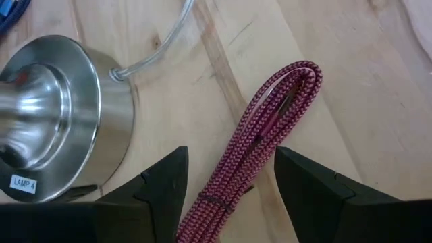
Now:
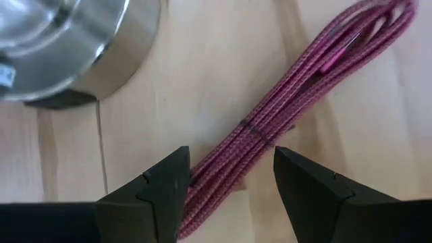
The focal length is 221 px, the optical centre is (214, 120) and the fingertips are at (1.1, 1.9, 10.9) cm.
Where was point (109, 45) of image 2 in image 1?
[97, 132]
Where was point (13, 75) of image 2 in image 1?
[35, 184]
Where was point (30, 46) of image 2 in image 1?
[47, 158]
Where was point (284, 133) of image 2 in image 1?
[241, 195]
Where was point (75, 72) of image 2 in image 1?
[77, 171]
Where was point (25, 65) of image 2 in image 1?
[44, 174]
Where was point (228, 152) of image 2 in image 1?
[195, 220]
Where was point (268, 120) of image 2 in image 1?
[224, 186]
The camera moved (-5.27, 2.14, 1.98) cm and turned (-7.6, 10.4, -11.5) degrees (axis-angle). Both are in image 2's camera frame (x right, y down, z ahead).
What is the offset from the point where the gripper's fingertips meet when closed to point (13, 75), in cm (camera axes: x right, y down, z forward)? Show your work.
Match in image 1: (35, 184)
Lens distortion: small
Corrected for the turn = (35, 184) rotated by (7.6, -10.4, 11.5) degrees = (-47, 115)
Shift in x = -47 - 13 = -60 px
Pixels from centre = -47 - 214 = -261 px
Depth = (focal length * move right - pixels from centre * move ahead) / shift = (221 * (-5.27) - (-261) * 1.98) / (-60) = (-1164.67 - (-516.78)) / (-60) = -647.89 / (-60) = 10.8 cm
Right of the camera ≈ -10.0 cm
Down from the camera ≈ -2.2 cm
From the fingertips = (right, down, depth) - fingertips = (-10.0, -2.2, 10.8) - (1.1, 1.9, 10.9) = (-11.1, -4.1, -0.1) cm
Between the fingers? no
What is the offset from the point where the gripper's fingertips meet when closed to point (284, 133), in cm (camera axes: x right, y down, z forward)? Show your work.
Match in image 1: (241, 195)
Lens distortion: small
Corrected for the turn = (241, 195) rotated by (7.6, -10.4, 11.5) degrees = (189, 163)
Shift in x = 189 - 284 = -95 px
Pixels from centre = 189 - 214 = -25 px
Depth = (focal length * move right - pixels from centre * move ahead) / shift = (221 * (-5.27) - (-25) * 1.98) / (-95) = (-1164.67 - (-49.5)) / (-95) = -1115.17 / (-95) = 11.7 cm
Right of the camera = (x - centre x) * depth / focal length = (284 - 214) * 11.7 / 221 = 3.7 cm
Down from the camera = (y - centre y) * depth / focal length = (133 - 120) * 11.7 / 221 = 0.7 cm
From the fingertips = (right, down, depth) - fingertips = (3.7, 0.7, 11.7) - (1.1, 1.9, 10.9) = (2.6, -1.2, 0.8) cm
Between the fingers? maybe
